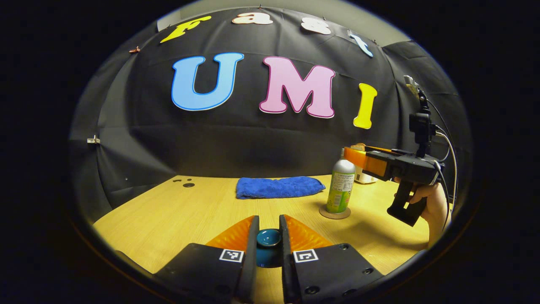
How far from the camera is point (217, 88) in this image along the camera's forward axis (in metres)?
0.463

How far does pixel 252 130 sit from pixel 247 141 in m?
0.057

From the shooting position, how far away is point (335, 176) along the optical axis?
0.308 metres

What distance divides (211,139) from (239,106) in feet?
0.653

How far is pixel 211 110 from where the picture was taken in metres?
0.495

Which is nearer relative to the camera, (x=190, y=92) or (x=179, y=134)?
(x=190, y=92)

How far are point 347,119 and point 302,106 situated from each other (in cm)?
27.2

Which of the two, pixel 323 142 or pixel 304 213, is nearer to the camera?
pixel 304 213

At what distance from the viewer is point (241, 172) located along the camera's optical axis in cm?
62.3

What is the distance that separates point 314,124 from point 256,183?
0.398 m

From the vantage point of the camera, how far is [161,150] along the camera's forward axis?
0.505m

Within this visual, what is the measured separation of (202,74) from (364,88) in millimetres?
861

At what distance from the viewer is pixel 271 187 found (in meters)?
0.477

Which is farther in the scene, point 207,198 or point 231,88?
point 231,88

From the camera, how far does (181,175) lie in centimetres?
60.5

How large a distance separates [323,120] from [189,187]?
2.290 feet

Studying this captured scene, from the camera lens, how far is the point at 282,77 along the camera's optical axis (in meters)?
0.498

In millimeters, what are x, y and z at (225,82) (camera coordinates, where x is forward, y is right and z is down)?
(463, -179, -350)

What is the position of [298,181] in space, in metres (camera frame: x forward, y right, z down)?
(0.549, 0.123, 0.121)

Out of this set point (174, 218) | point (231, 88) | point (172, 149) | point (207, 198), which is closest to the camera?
point (174, 218)

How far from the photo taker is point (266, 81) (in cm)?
49.7

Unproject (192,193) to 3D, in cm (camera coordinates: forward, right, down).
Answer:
(43.3, -28.9, 15.7)

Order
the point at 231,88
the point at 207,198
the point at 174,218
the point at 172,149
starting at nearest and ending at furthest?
1. the point at 174,218
2. the point at 207,198
3. the point at 231,88
4. the point at 172,149
